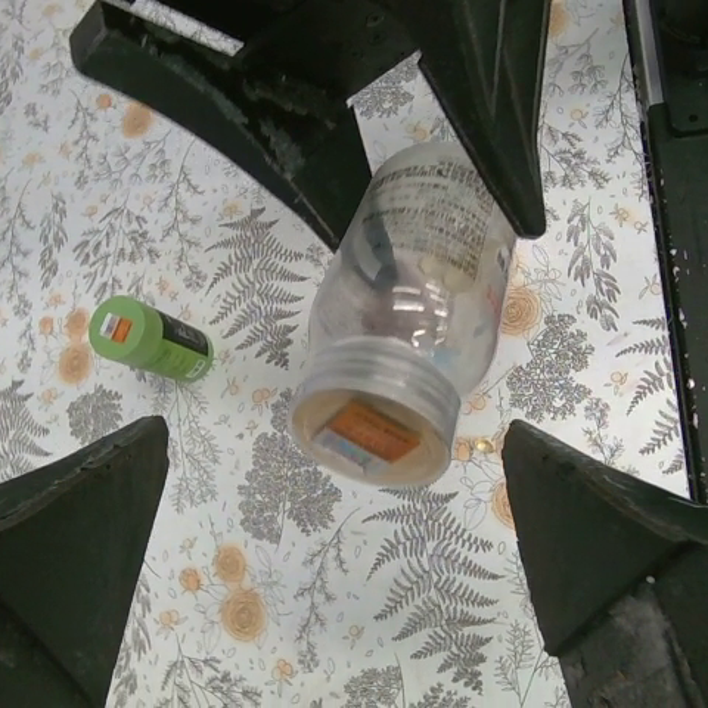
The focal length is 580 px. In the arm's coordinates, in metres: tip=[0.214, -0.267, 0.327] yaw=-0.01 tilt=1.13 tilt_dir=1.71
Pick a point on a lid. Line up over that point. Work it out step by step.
Lid: pixel (373, 412)
Going straight down, the gripper lands at: (331, 433)
Offset right in the picture ≈ 0.017 m
Offset up in the picture ≈ 0.002 m
Picture right, in the arm's axes = (cos(yaw), sin(yaw)) = (cos(-0.01), sin(-0.01)) = (1.000, -0.010)
Picture up, in the arm's axes = (-sin(yaw), cos(yaw)) = (0.010, 1.000)
Move = offset right × picture right + offset up × picture up = 0.017 × (1.000, -0.010) + 0.002 × (0.010, 1.000) = (0.017, 0.002) m
New position = tip + move = (0.214, -0.267) + (0.017, 0.002) = (0.231, -0.265) m
Length of the move = √(0.017² + 0.002²) = 0.017 m
Lined up before moving (within 0.02 m)? 0.017 < 0.02, so yes
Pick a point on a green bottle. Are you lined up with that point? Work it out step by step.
Green bottle: pixel (134, 335)
Going straight down, the gripper lands at: (331, 433)
Offset right in the picture ≈ -0.217 m
Offset up in the picture ≈ 0.100 m
Picture right, in the arm's axes = (cos(yaw), sin(yaw)) = (cos(-0.01), sin(-0.01)) = (1.000, -0.010)
Picture up, in the arm's axes = (-sin(yaw), cos(yaw)) = (0.010, 1.000)
Move = offset right × picture right + offset up × picture up = -0.217 × (1.000, -0.010) + 0.100 × (0.010, 1.000) = (-0.216, 0.102) m
New position = tip + move = (0.214, -0.267) + (-0.216, 0.102) = (-0.002, -0.165) m
Length of the move = √((-0.216)² + 0.102²) = 0.239 m
Lined up (within 0.02 m)? 0.239 ≥ 0.02, so no
